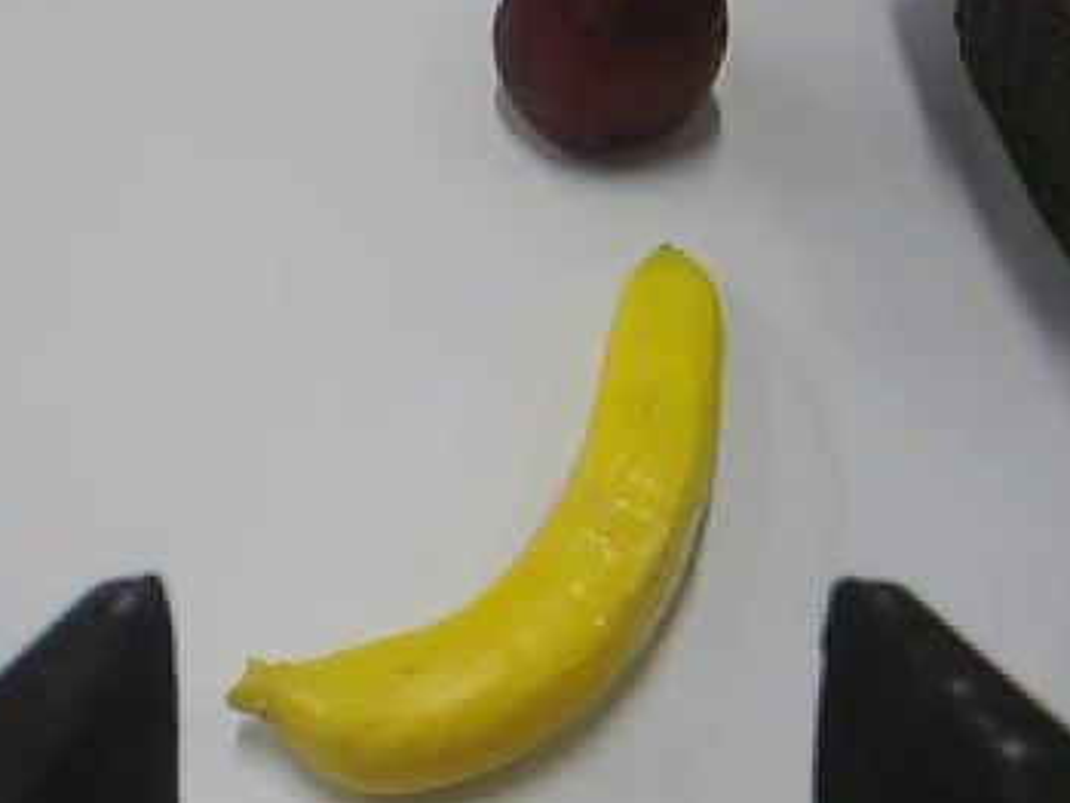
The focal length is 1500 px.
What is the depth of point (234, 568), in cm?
39.1
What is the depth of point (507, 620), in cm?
34.9
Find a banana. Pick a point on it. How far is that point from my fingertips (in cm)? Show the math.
Where the fingertips would meet: at (497, 726), depth ≈ 12.0 cm
Banana: at (633, 501), depth ≈ 36.9 cm
Forward = object depth − fingertip depth = 36.9 − 12.0 = 24.9 cm
Right of the fingertips ≈ 3.9 cm
Down from the fingertips ≈ 1.9 cm
Total distance = √(forward² + right² + down²) = √(24.9² + 3.9² + 1.9²) = 25.3 cm
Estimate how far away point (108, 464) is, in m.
0.412
